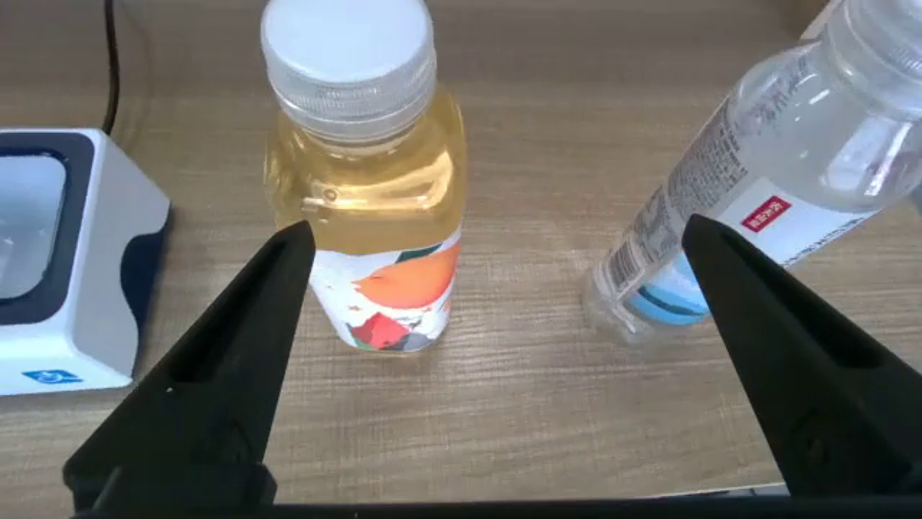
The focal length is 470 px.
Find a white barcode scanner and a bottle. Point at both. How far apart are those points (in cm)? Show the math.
White barcode scanner: pixel (84, 209), depth: about 20.5 cm
Bottle: pixel (366, 152), depth: about 11.4 cm
Difference across the image: about 14.3 cm
Depth difference = 20.5 - 11.4 = 9.1 cm
Straight-line distance = sqrt(difference across the image^2 + depth difference^2) = sqrt(14.3^2 + 9.1^2) = 16.9 cm
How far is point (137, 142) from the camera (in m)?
0.302
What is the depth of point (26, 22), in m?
0.340
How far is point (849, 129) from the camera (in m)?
0.120
